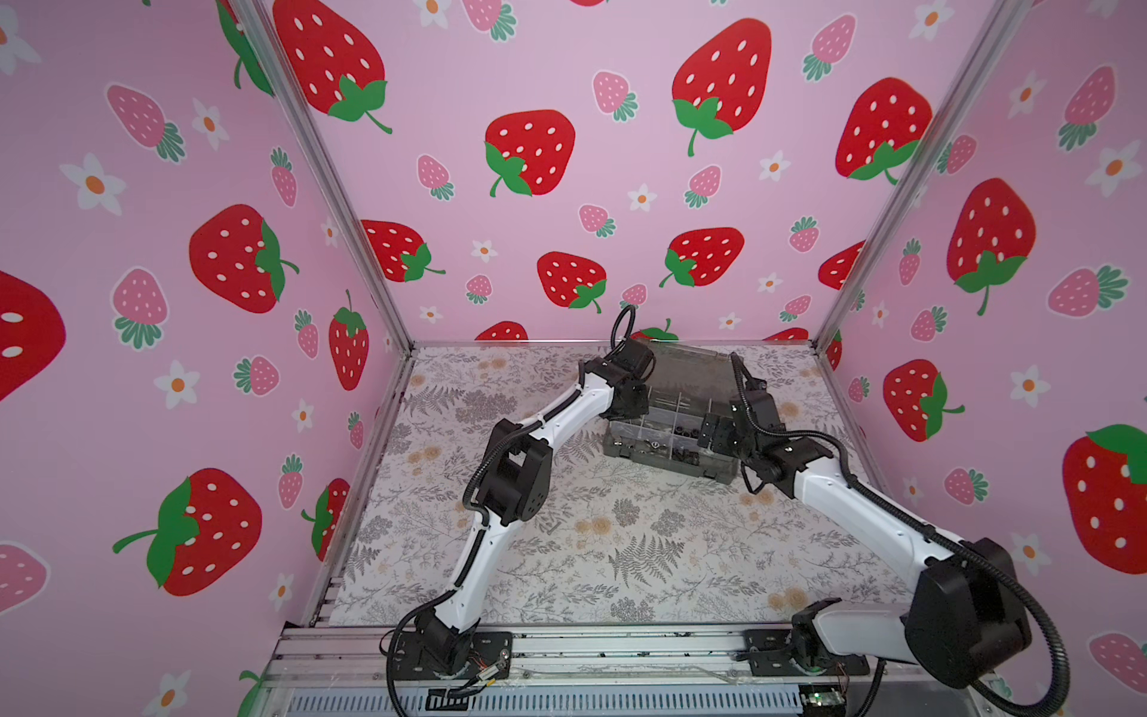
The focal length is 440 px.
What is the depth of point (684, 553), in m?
0.871
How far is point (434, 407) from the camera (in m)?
1.099
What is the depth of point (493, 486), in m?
0.618
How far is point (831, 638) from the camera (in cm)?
63.1
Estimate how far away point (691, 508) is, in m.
0.928
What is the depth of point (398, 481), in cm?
96.7
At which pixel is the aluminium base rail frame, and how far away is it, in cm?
(619, 671), 74.4 cm
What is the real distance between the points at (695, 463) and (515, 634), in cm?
50.0
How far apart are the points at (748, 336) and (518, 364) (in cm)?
67.0
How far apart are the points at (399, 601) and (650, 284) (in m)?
0.899
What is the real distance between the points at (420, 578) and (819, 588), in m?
0.763
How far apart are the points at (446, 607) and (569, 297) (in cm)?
77.8
